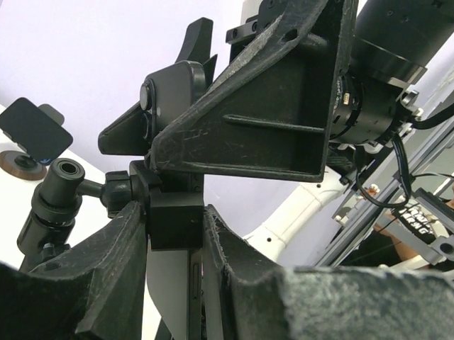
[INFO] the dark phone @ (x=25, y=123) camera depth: 56.7 cm.
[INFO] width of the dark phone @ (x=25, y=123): 7.6 cm.
